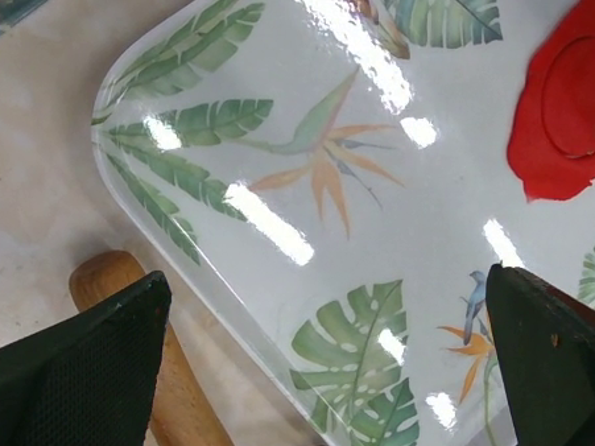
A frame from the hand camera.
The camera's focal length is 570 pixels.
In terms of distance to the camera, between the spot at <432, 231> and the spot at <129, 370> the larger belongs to the spot at <432, 231>.
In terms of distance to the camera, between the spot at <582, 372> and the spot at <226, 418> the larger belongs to the spot at <226, 418>.
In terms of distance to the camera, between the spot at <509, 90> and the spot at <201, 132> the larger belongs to the spot at <509, 90>.
